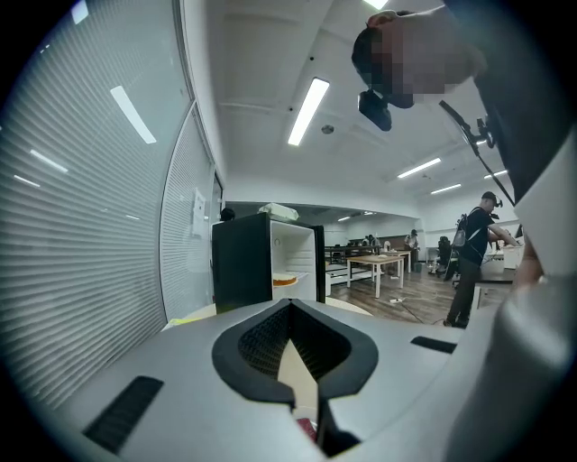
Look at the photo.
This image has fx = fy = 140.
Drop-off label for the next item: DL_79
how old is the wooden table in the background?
Can't tell from a photo.
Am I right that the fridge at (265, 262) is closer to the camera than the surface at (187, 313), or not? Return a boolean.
true
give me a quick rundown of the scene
It's a bright indoor workspace seen through a fisheye lens, with the gripper's dark jaws at the bottom and an open black cabinet with a white interior ahead. A person leans in at the upper right, and another stands further back near some tables. There's a ribbed, translucent-looking partition on the left and strip lights on the ceiling.
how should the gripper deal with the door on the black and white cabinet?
Move it slowly by its edge and keep clear of the hinge side so nothing gets pinched.
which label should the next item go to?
The next item goes to DL_79.
